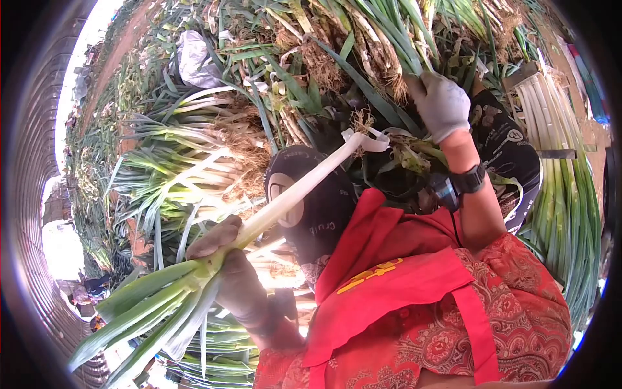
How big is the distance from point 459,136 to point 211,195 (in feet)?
2.509

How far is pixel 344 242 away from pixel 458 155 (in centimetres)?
23.0

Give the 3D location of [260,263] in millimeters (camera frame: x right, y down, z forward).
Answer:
(-208, 273, 705)

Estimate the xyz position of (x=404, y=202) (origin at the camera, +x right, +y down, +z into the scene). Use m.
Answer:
(0.243, 0.030, 0.506)

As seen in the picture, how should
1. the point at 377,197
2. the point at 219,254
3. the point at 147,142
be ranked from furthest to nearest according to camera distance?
the point at 147,142 > the point at 377,197 > the point at 219,254

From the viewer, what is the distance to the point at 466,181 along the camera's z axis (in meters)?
0.235

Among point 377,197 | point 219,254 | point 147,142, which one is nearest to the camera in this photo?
point 219,254

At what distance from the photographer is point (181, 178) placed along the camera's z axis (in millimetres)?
631

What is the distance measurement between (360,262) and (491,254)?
0.776 feet

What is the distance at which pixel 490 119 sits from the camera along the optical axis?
0.364m

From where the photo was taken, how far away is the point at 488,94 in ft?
1.335

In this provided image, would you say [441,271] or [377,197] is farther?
[377,197]

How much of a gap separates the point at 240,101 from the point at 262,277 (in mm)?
693

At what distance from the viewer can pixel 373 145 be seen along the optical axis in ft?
1.204

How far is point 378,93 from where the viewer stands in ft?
1.542

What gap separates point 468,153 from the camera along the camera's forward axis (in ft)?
0.720

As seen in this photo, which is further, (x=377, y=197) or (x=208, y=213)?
(x=208, y=213)

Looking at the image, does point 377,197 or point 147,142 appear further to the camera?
point 147,142

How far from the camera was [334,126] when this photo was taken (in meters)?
0.608

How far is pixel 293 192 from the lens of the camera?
0.263 m

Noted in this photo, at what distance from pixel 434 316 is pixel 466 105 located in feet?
0.948

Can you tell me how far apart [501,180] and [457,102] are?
243 millimetres

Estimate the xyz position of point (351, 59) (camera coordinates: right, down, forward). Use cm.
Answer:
(10.5, -38.7, 48.1)
